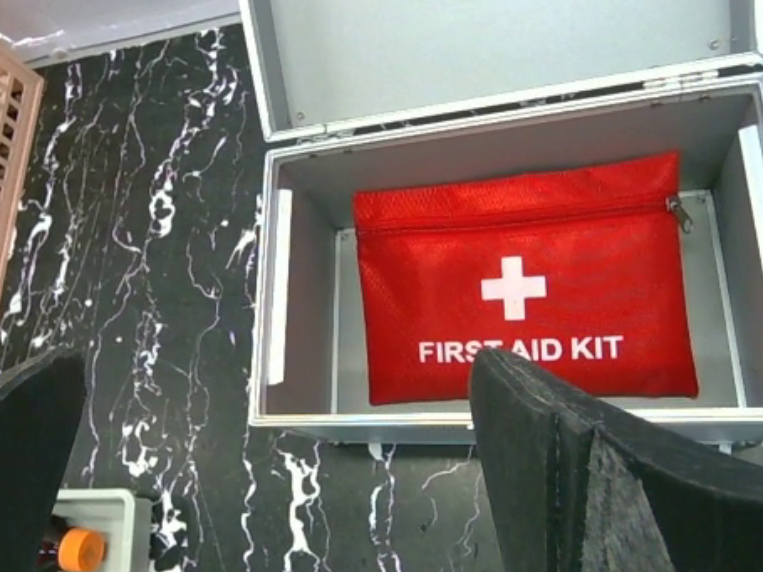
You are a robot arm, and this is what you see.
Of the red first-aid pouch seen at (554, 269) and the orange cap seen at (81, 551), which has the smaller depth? the red first-aid pouch
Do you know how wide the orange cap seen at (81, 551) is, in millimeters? about 31 mm
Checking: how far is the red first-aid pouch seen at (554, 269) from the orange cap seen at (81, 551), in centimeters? about 35.8 cm
